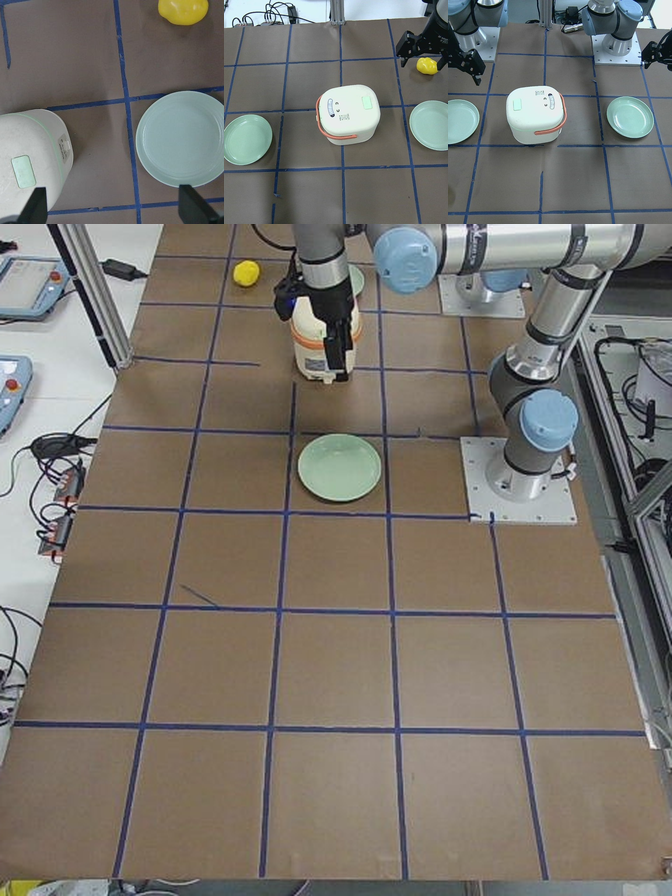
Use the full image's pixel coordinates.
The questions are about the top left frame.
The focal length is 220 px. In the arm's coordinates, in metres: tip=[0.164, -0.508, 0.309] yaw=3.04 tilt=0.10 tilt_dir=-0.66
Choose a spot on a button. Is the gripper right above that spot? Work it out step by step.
Button: pixel (23, 172)
Spot straight below the gripper: (113, 132)
Gap right in the picture ≈ -0.125 m
Gap up in the picture ≈ -0.029 m
Picture right, in the arm's axes = (cos(yaw), sin(yaw)) = (cos(3.04), sin(3.04)) = (-0.995, 0.101)
Picture up, in the arm's axes = (-sin(yaw), cos(yaw)) = (-0.101, -0.995)
Move = gap right × picture right + gap up × picture up = -0.125 × (-0.995, 0.101) + (-0.029) × (-0.101, -0.995) = (0.127, 0.016) m
Goal = tip + move = (0.164, -0.508) + (0.127, 0.016) = (0.291, -0.492) m
Distance to move = √(0.127² + 0.016²) = 0.128 m
Lined up (within 0.02 m)? 0.128 ≥ 0.02, so no
